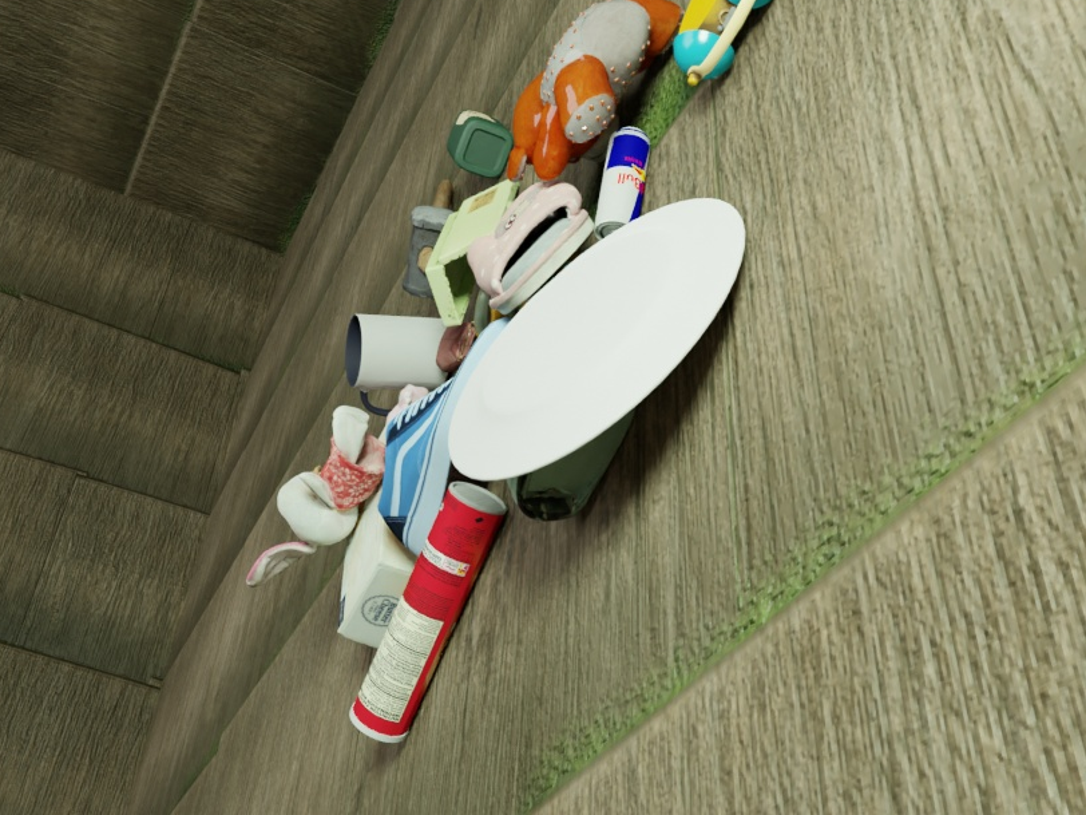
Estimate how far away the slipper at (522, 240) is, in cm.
102.2
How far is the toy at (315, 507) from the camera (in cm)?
120.0
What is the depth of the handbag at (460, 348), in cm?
123.3
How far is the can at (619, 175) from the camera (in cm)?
94.1
